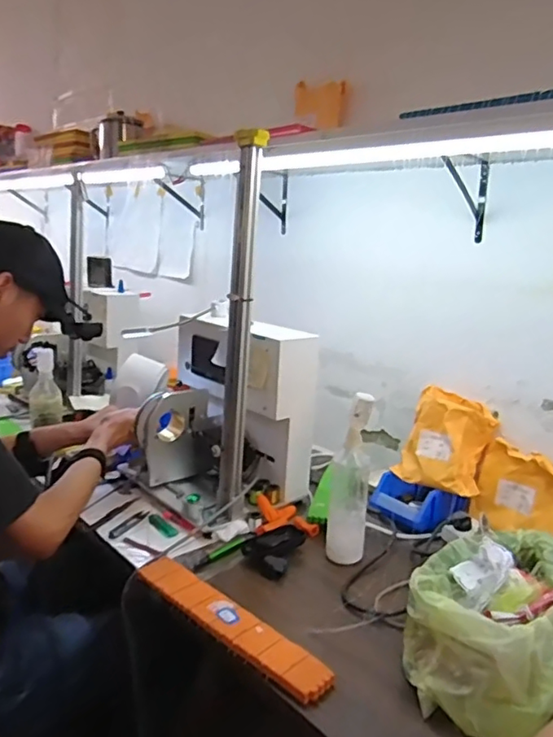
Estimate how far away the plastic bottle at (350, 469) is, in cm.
92.9
